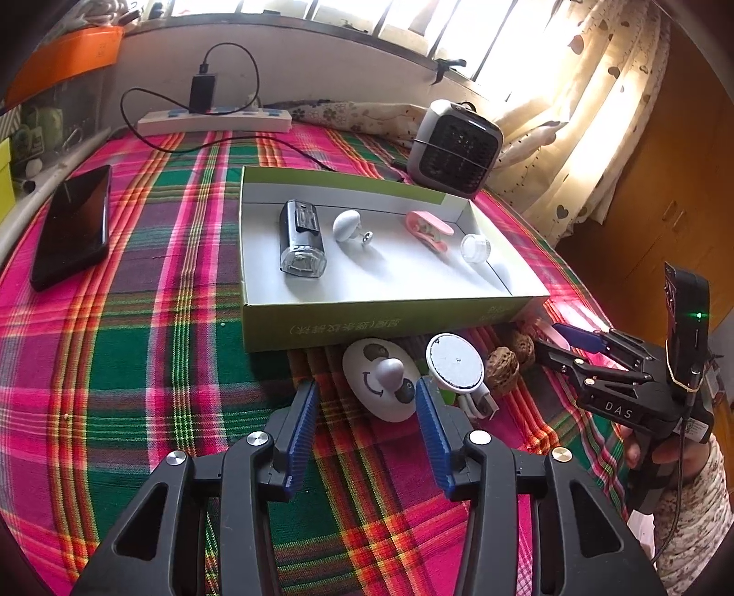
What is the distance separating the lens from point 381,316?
14.3 cm

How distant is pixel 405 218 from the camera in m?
0.28

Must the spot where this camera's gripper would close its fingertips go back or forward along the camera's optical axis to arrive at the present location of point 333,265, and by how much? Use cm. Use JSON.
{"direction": "forward", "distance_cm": 6.3}

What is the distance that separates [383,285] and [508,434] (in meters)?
0.13

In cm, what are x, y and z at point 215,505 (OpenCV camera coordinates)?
(-6.2, 8.0, 8.4)

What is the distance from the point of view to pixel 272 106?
1.350 feet

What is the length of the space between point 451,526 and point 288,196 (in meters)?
0.26

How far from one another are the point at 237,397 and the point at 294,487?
0.07 meters

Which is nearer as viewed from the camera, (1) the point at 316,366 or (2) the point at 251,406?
(2) the point at 251,406

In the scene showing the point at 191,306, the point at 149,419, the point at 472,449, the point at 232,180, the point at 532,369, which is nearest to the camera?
the point at 472,449

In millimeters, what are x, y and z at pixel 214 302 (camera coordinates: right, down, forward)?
(-87, -6, 144)

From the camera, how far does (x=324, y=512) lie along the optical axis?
97 millimetres

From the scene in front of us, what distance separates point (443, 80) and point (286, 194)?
0.55 meters

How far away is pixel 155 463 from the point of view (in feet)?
0.27

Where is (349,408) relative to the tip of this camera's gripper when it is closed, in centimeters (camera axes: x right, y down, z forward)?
(-0.8, 1.3, 0.3)

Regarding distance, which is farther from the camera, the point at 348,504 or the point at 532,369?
the point at 532,369

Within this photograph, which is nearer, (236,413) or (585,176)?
(236,413)

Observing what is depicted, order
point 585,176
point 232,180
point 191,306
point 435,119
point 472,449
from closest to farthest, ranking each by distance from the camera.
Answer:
point 472,449
point 191,306
point 232,180
point 435,119
point 585,176

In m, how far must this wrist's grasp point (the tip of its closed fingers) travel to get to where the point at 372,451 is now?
0.03

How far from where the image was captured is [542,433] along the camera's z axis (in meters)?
0.16

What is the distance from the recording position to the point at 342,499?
10.3cm

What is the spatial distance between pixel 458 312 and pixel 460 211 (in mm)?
184

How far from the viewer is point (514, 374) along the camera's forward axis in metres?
0.15

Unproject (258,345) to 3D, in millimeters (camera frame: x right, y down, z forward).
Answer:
(-53, 17, 131)

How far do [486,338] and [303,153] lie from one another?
30.0 cm

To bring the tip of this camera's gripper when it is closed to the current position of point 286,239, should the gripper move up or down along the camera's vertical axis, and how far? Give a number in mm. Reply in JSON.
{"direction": "up", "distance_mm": 80}

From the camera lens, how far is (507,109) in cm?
46.9
